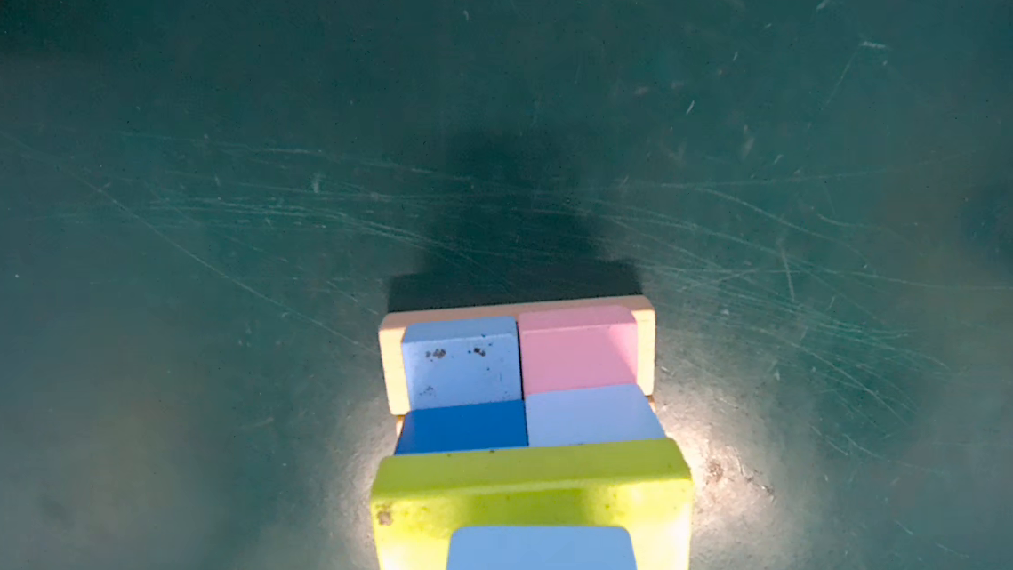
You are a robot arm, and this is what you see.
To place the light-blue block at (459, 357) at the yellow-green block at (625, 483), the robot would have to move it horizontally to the right in the image.
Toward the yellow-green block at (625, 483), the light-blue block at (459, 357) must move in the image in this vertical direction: down.
